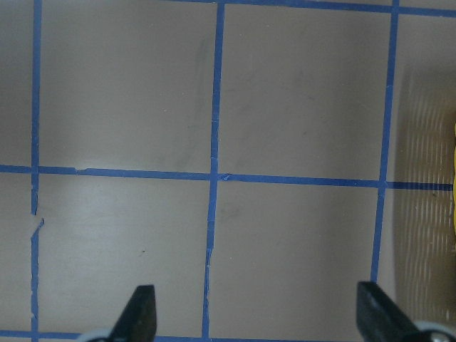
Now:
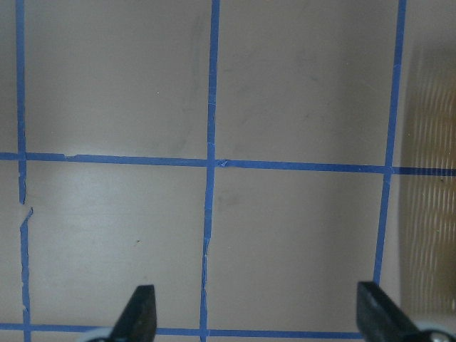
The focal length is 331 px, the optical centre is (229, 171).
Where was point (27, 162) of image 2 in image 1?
[39, 175]
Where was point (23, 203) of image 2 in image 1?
[34, 214]
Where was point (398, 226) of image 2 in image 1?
[393, 239]
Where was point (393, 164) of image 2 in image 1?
[387, 179]
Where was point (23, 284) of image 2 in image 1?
[32, 293]
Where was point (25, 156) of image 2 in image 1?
[38, 169]
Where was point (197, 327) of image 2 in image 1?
[199, 336]
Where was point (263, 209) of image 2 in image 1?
[264, 221]
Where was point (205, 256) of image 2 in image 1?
[208, 266]
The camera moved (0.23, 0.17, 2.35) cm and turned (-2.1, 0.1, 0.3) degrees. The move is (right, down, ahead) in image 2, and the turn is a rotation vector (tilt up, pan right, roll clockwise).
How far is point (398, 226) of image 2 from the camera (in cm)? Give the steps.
Same point in image 1: (393, 239)
Lens distortion: small
With the camera's turn undone = (393, 239) rotated by (2.1, -0.1, -0.3) degrees = (391, 226)
Parallax in x = 391 - 398 = -7 px, too small to triangulate
Depth ~ 45.7 cm
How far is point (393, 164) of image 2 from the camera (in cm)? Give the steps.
Same point in image 1: (387, 179)
Lens distortion: small
With the camera's turn undone = (387, 179) rotated by (2.1, -0.1, -0.3) degrees = (386, 166)
Parallax in x = 386 - 393 = -7 px, too small to triangulate
Depth ~ 44.5 cm
